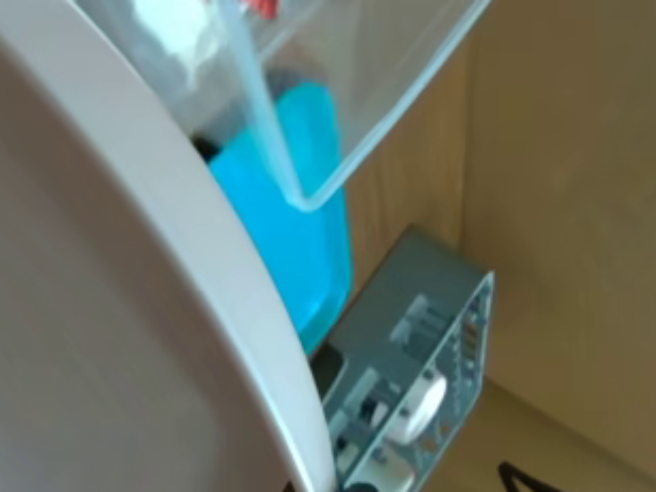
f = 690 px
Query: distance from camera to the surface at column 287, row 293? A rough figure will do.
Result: 23 inches
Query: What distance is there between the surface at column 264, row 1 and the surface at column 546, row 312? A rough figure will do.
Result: 30 inches
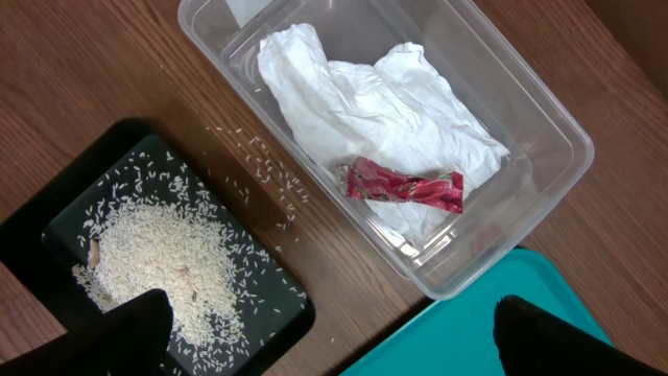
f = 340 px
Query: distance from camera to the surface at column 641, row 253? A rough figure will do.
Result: 15 inches
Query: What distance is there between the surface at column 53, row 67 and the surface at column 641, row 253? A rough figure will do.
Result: 27 inches
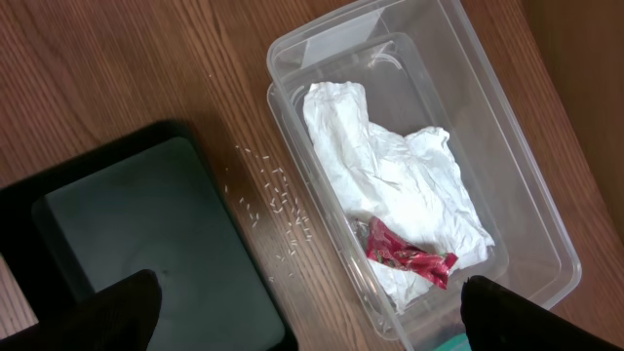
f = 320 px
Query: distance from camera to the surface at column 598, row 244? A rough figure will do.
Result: 17 inches
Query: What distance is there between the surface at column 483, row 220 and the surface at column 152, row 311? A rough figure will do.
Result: 15 inches
